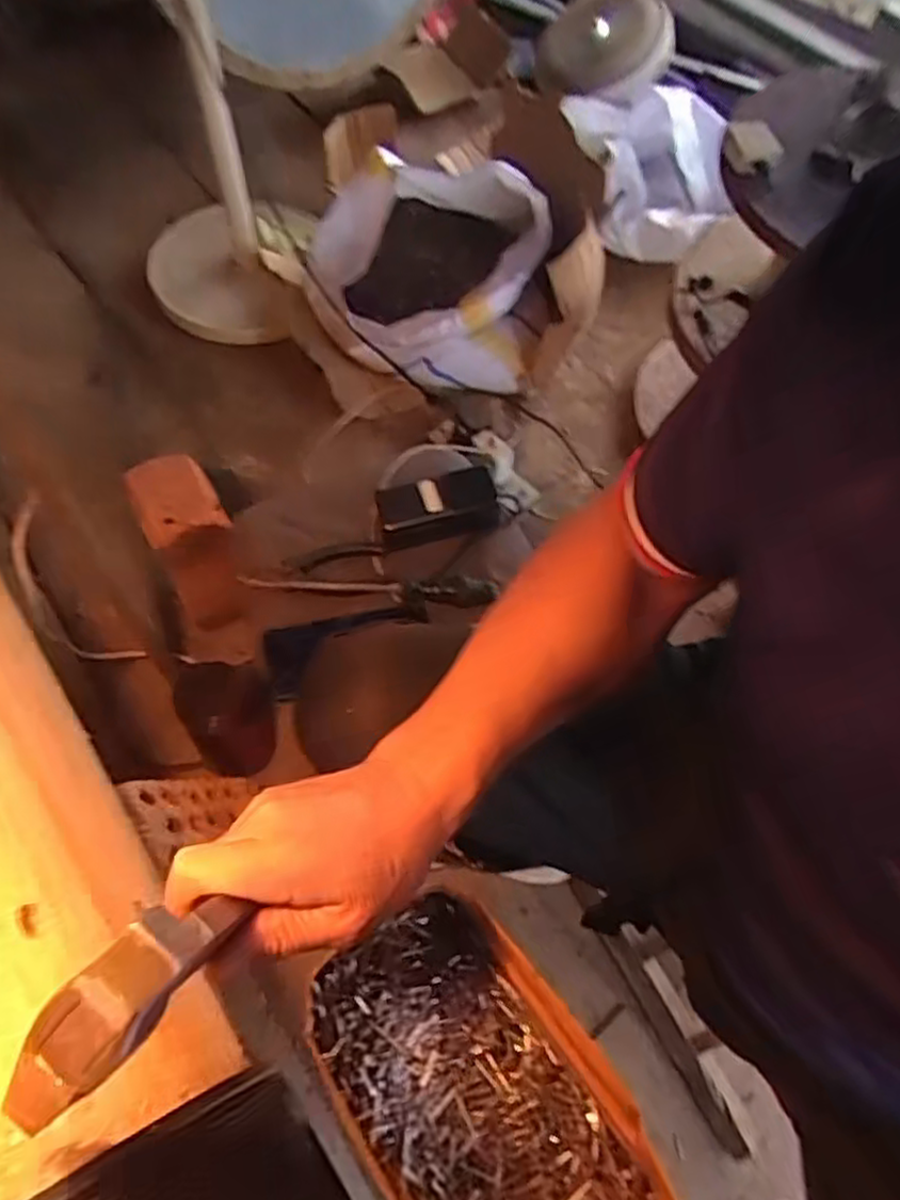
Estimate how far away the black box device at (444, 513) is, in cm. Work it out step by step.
Opposite edges: (378, 521), (497, 494)
Actual size ~ 13.1 cm
Size in pixels = sqrt((497 - 378)**2 + (521 - 494)**2) = 122 px
Focal length ~ 760 px
Depth = focal length * actual size / size in pixels = 760 * 13.1 / 122 = 81.6 cm
